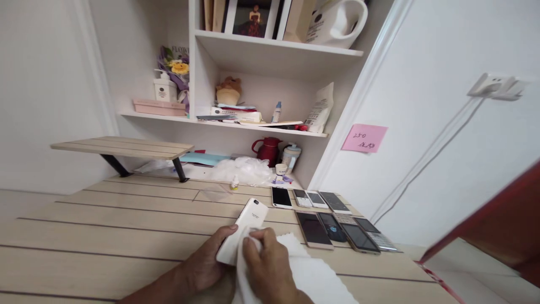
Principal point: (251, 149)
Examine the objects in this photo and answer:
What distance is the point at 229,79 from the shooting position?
73.7 cm

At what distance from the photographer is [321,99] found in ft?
1.931

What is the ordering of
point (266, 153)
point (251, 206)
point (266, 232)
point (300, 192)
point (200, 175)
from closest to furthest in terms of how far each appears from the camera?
point (266, 232)
point (251, 206)
point (300, 192)
point (200, 175)
point (266, 153)

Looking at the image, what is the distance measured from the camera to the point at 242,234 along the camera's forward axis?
275 millimetres

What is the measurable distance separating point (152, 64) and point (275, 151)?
33.22 inches

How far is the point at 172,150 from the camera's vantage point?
432 millimetres

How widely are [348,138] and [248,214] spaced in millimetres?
520

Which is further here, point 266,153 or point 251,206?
point 266,153

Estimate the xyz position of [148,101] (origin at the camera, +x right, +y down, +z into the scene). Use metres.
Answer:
(-0.421, -0.259, 0.548)

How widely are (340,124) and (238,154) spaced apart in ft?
2.170

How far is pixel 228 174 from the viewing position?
0.650 meters

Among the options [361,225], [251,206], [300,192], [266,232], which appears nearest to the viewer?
[266,232]

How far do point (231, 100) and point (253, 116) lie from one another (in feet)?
0.533

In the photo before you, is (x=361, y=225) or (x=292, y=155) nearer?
(x=361, y=225)

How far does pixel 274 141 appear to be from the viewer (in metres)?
0.820

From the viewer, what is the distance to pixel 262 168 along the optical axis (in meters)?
0.714

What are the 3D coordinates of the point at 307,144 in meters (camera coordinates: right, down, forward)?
(0.315, -0.039, 0.749)

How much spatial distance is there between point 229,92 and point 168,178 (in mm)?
629

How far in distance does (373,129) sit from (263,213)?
0.572 metres

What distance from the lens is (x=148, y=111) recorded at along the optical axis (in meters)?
0.584

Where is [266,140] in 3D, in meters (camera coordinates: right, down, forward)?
(0.095, -0.073, 0.823)

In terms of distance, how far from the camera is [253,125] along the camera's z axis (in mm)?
551

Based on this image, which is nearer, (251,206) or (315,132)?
(251,206)
